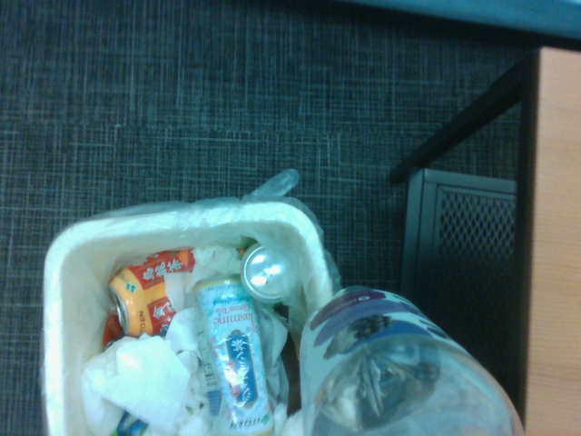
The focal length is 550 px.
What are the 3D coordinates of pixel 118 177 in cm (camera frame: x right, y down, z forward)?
(-28.0, -5.8, 89.8)

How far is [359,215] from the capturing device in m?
0.882

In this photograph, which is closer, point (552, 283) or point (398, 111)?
point (552, 283)

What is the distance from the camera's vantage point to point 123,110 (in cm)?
91.3

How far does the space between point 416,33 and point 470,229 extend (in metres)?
0.369

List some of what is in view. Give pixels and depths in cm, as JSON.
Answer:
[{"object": "Jasmine Green Tea can", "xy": [236, 355], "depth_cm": 49.5}]

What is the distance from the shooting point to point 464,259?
2.400ft

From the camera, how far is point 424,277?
0.726 metres

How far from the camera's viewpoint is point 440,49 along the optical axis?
916mm

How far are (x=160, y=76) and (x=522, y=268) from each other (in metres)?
0.701

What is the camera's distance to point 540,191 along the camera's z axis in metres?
0.389

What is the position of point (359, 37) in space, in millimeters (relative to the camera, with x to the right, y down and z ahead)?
(113, -291, 916)

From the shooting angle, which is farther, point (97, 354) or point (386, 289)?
point (386, 289)

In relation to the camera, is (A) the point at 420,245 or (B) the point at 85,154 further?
(B) the point at 85,154

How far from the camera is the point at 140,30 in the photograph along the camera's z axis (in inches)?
36.41

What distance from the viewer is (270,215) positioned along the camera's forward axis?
1.477ft

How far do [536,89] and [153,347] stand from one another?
1.234 ft

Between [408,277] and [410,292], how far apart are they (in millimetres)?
19
